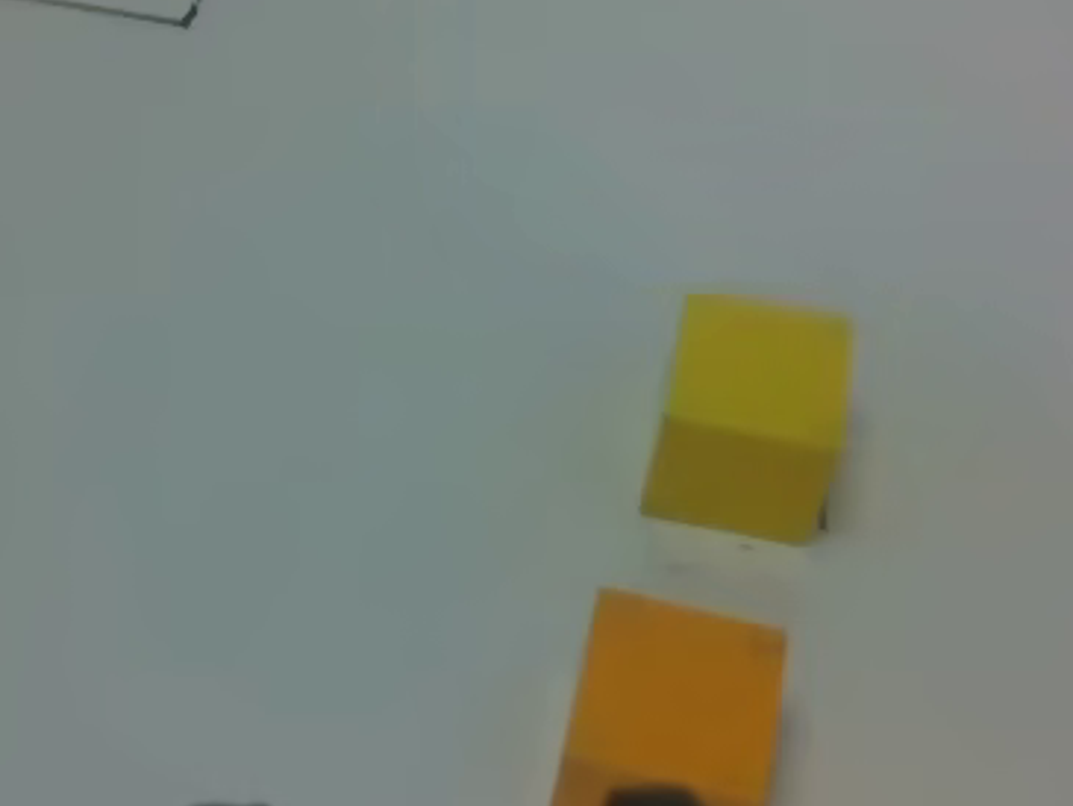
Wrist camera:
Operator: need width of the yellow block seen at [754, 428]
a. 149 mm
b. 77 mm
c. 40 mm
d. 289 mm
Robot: c
